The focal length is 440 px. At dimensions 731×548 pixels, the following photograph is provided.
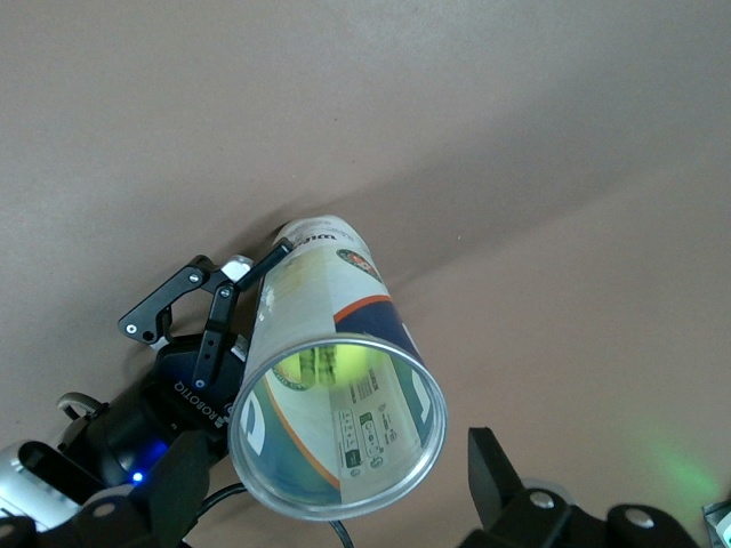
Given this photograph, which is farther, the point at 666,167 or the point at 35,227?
the point at 666,167

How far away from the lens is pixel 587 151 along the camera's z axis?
1.147 ft

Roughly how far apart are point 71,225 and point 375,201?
0.719ft

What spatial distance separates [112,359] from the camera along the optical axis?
13.81 inches

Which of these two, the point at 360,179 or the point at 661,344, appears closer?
the point at 360,179

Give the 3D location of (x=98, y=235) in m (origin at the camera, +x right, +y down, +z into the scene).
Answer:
(-0.194, -0.029, 0.317)

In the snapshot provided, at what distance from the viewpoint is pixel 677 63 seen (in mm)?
336

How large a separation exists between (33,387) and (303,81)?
1.044ft

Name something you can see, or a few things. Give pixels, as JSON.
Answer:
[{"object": "yellow-green tennis ball", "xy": [326, 364]}]

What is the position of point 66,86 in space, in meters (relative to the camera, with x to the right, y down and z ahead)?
(-0.194, -0.122, 0.282)

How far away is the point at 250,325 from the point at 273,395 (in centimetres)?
16.0

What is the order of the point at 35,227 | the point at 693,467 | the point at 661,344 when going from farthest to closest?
the point at 693,467, the point at 661,344, the point at 35,227

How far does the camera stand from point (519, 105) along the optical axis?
0.329 metres

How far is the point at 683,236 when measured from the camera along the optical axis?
0.391m

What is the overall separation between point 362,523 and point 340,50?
0.438 m

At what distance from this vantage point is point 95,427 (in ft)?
0.823

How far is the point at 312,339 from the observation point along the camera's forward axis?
0.486ft

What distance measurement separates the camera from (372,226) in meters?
0.346
